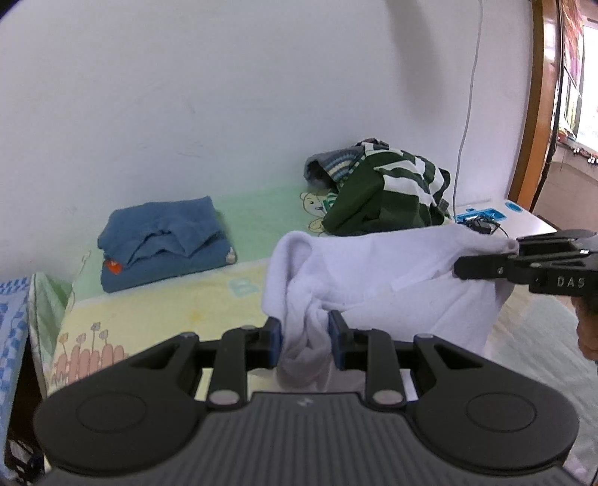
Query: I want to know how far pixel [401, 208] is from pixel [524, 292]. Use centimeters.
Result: About 27.7 centimeters
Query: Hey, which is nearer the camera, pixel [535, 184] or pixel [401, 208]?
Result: Pixel [401, 208]
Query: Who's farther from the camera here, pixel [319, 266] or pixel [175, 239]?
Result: Pixel [175, 239]
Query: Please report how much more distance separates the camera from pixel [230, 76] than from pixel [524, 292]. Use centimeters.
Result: About 9.1 centimeters
